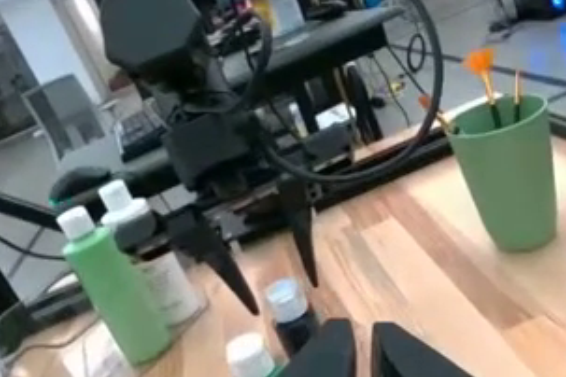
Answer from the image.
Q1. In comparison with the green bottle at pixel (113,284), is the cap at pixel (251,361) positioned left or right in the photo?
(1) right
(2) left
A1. 1

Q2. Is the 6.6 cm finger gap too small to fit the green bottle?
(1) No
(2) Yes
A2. 1

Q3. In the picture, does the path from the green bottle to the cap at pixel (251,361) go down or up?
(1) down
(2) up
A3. 1

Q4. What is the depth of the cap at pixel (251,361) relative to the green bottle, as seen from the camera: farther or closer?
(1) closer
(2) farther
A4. 1

